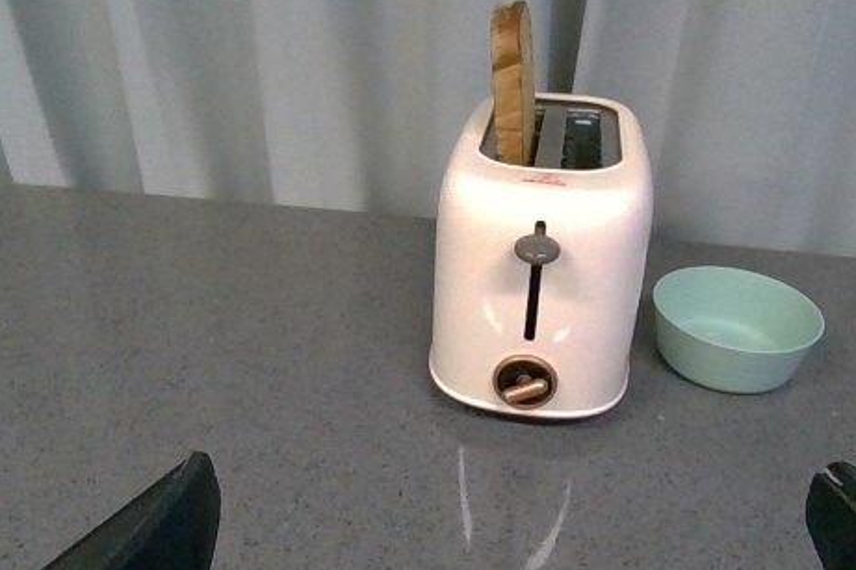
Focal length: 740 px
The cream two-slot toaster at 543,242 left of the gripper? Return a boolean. False
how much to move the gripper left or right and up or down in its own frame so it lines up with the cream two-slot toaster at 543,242 The gripper should go 1.8 in right and 3.4 in down.
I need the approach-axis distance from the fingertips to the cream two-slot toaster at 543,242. It's 11.0 in.
